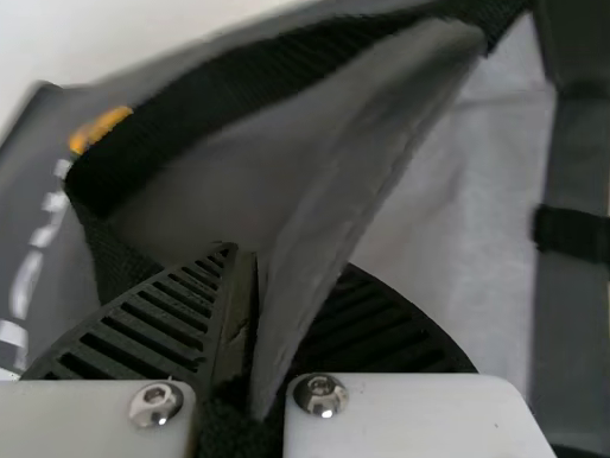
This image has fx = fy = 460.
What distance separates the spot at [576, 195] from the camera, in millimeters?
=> roughly 380 millimeters
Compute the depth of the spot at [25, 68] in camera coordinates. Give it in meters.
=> roughly 0.417 meters
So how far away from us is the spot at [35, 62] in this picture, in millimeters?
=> roughly 414 millimeters
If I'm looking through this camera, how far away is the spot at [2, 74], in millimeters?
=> roughly 415 millimeters
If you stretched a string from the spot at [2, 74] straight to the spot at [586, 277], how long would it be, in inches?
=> roughly 20.7 inches
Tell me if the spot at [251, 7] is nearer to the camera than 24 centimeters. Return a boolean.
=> false
